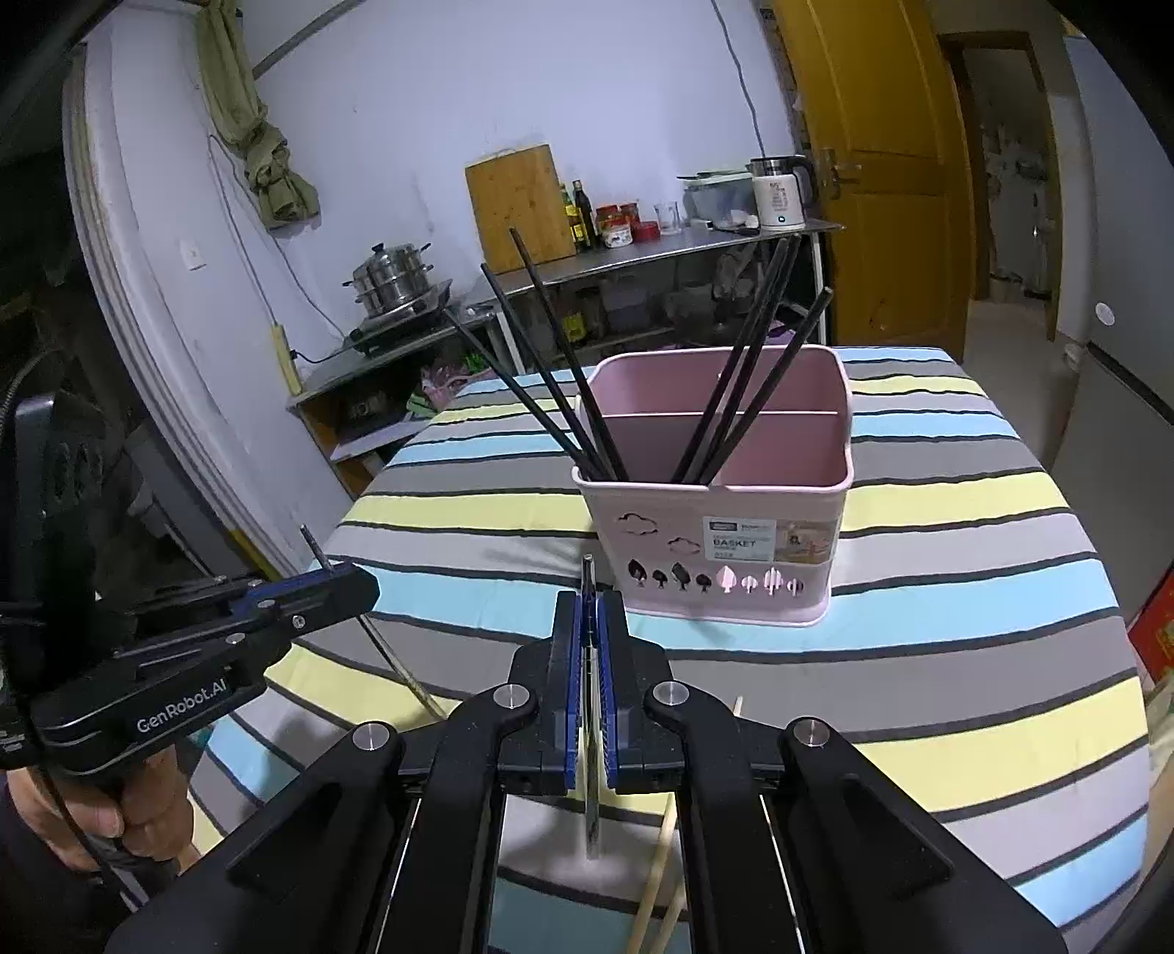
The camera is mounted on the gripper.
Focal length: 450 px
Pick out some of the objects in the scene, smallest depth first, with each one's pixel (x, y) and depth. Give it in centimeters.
- pink plastic basket: [757, 543]; 22.2 cm
- black chopstick: [609, 453]; 26.6 cm
- electric kettle: [780, 204]; 103.7 cm
- stainless steel pot: [387, 279]; 118.5 cm
- clear plastic container: [726, 199]; 122.3 cm
- wooden cutting board: [521, 189]; 129.9 cm
- clear plastic container: [624, 299]; 150.0 cm

